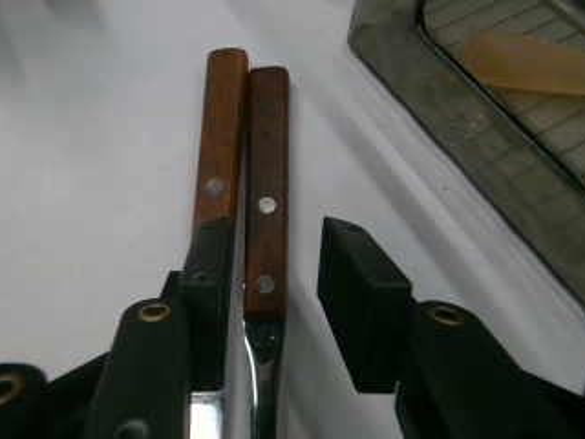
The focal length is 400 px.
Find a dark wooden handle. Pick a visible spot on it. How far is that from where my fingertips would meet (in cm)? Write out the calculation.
Where the fingertips would meet: pixel (268, 242), depth ≈ 11.2 cm
Dark wooden handle: pixel (267, 77), depth ≈ 15.2 cm
Ahead = object depth − fingertip depth = 15.2 − 11.2 = 4.0 cm
Right of the fingertips ≈ 0.3 cm
Down from the fingertips ≈ -6.1 cm
Distance = √(ahead² + right² + down²) = √(4.0² + 0.3² + (-6.1)²) = 7.3 cm
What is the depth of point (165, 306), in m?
0.070
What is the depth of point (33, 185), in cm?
15.3
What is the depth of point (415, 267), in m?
0.130
